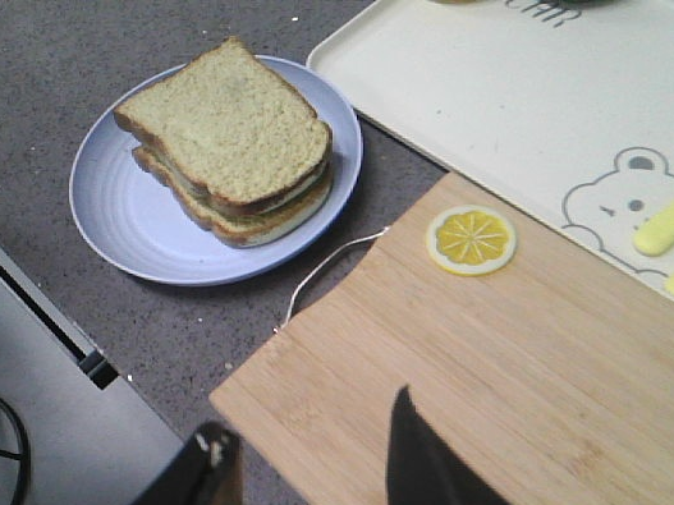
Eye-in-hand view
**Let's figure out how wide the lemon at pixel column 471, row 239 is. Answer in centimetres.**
5.7

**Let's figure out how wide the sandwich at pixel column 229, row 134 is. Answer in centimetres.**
15.1

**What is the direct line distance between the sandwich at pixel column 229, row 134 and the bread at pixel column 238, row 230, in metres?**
0.069

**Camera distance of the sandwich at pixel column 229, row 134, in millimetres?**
450

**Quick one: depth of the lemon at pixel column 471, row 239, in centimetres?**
42.0

